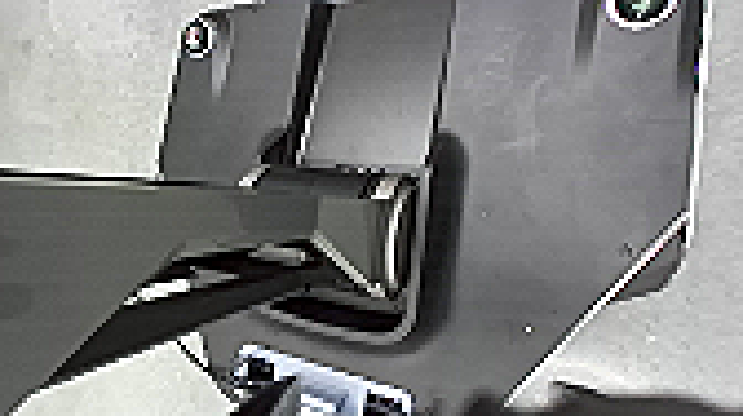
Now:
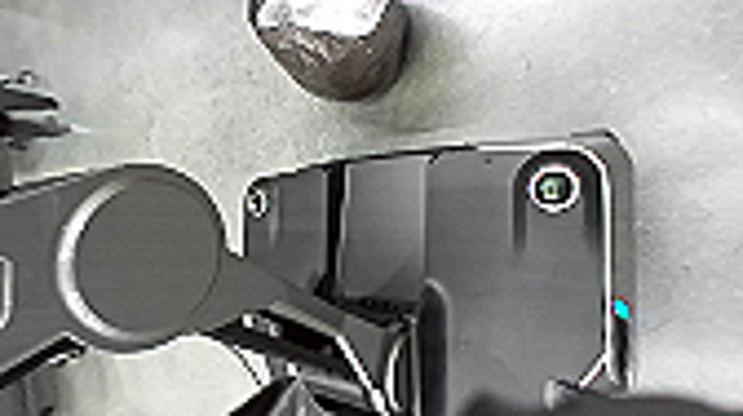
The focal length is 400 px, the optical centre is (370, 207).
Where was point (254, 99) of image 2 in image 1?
out of view
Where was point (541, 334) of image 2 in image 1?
[600, 186]
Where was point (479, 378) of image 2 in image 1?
[507, 247]
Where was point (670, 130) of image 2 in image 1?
hidden
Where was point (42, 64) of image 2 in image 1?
out of view
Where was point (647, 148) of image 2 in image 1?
hidden
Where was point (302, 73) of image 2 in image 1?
out of view
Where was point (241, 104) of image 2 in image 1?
out of view
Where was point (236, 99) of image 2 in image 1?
out of view
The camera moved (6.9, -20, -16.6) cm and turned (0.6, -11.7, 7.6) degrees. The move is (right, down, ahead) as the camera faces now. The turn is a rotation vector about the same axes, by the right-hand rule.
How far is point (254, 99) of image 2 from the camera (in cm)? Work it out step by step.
In image 1: out of view, so can't triangulate
Depth by eye ≈ 116.7 cm
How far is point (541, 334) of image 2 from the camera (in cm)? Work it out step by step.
In image 1: (600, 186)
Lens distortion: small
Corrected for the turn = (600, 186) rotated by (-0.6, 11.7, -7.6) degrees = (719, 146)
Parallax in y = 146 − 334 = -188 px
Pixels from centre = 146 − 207 = -61 px
Depth = (focal length × move down − pixels from centre × move ahead) ÷ parallax = (400 × (-20) − (-61) × (-16.6)) ÷ (-188) = (-8000 − 1012.6) ÷ (-188) = -9012.6 ÷ (-188) = 47.9 cm
